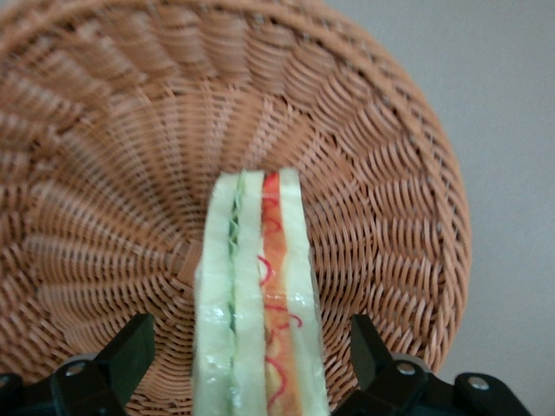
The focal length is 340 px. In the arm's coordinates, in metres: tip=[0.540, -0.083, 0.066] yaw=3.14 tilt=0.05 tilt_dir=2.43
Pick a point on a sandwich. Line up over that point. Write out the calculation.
Sandwich: at (258, 303)
Going straight down, the gripper lands at: (254, 320)
Error right in the image ≈ 0.003 m
Error up in the image ≈ 0.018 m
Image right, in the arm's axes = (cos(yaw), sin(yaw)) = (cos(3.14), sin(3.14)) = (-1.000, 0.002)
Image up, in the arm's axes = (-sin(yaw), cos(yaw)) = (-0.002, -1.000)
Move = error right × image right + error up × image up = 0.003 × (-1.000, 0.002) + 0.018 × (-0.002, -1.000) = (-0.003, -0.018) m
Goal = tip + move = (0.540, -0.083) + (-0.003, -0.018) = (0.537, -0.101) m
Distance to move = √((-0.003)² + (-0.018)²) = 0.018 m
Lined up already (within 0.02 m)? 0.018 < 0.02, so yes
